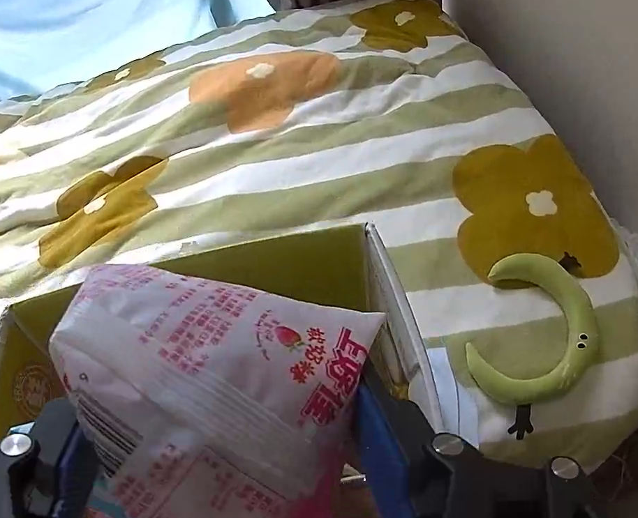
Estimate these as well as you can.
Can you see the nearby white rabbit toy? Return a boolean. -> false
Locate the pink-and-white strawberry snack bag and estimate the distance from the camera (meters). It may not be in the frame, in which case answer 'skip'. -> column 219, row 403, 0.08 m
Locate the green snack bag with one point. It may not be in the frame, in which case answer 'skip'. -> skip
